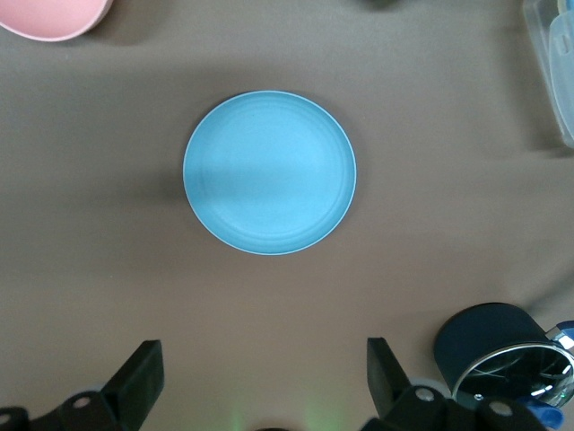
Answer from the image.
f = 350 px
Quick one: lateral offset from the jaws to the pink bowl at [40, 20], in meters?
Left by 0.223 meters
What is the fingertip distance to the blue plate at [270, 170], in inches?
10.9 inches
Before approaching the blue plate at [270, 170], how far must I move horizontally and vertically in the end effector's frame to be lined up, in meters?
Left by 0.009 meters and up by 0.086 meters
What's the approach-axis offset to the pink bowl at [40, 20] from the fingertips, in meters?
0.192 meters
